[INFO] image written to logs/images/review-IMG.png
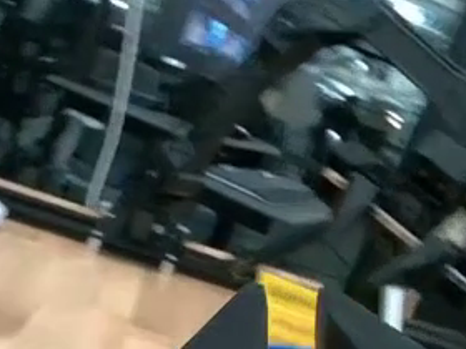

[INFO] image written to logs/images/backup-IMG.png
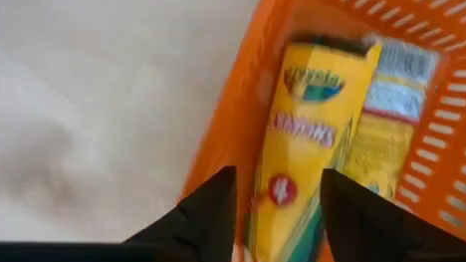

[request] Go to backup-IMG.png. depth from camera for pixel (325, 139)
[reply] Approx. 0.15 meters.
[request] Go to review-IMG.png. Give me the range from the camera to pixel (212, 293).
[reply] Approx. 0.75 meters.
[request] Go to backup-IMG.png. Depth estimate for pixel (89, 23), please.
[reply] Approx. 0.17 meters.
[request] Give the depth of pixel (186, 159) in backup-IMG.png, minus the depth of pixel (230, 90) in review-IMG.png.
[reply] -0.52 meters.
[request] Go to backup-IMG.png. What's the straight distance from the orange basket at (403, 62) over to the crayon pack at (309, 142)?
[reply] Approx. 0.07 meters.
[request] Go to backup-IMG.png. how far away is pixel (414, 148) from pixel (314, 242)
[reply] Approx. 0.08 meters.
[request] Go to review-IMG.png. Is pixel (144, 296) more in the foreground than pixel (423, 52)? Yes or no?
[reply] No.
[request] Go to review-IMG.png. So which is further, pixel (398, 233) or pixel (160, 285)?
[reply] Pixel (160, 285).
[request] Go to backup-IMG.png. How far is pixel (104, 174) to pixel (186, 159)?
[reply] Approx. 0.04 meters.
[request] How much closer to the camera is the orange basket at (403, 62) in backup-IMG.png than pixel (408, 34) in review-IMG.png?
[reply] 0.40 meters.
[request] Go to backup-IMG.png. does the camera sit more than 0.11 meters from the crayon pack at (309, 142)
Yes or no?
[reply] Yes.
